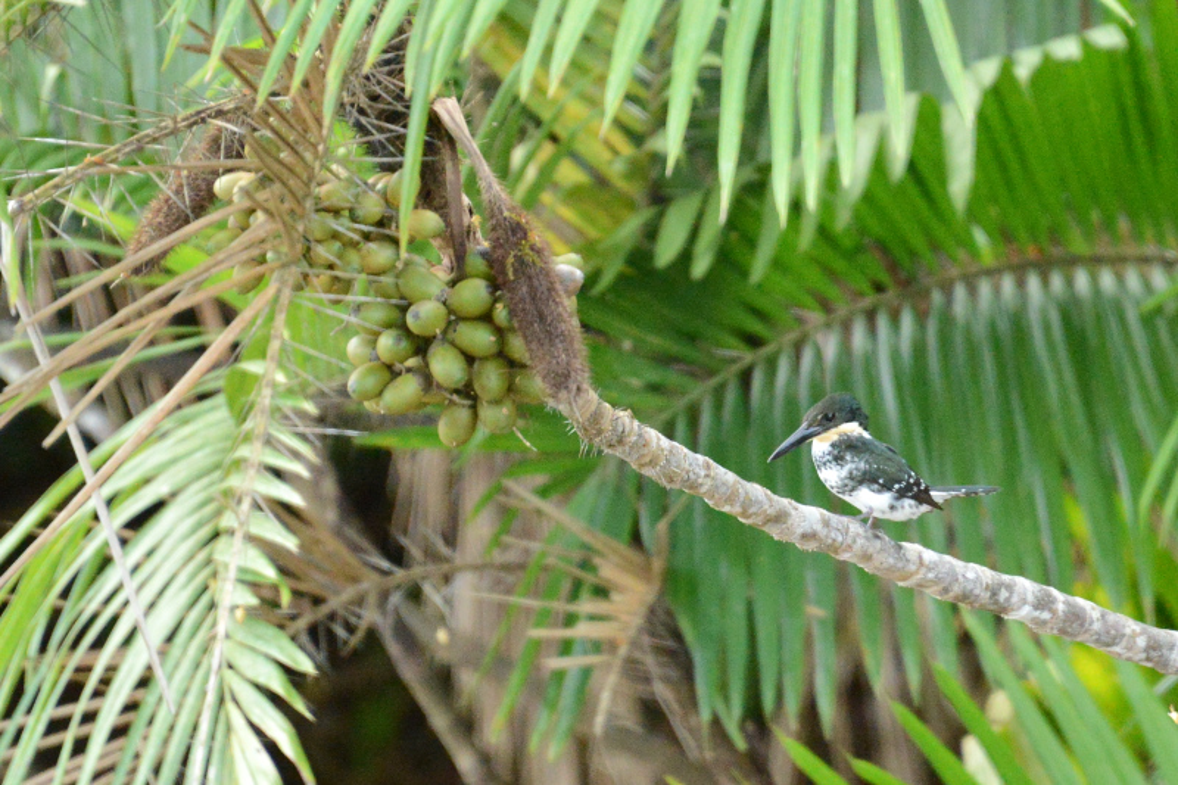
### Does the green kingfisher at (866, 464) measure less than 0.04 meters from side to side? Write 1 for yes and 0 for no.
0

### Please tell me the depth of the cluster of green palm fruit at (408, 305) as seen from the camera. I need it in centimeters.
I'd say 111.3 centimeters.

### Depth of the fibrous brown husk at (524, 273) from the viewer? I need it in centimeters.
Roughly 105.7 centimeters from the viewpoint.

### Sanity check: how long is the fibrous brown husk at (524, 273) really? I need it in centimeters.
20.1 centimeters or so.

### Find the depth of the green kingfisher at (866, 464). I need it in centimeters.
It's roughly 149.6 centimeters from the lens.

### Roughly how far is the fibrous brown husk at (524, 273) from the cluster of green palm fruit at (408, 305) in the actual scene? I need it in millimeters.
I get 99 millimeters.

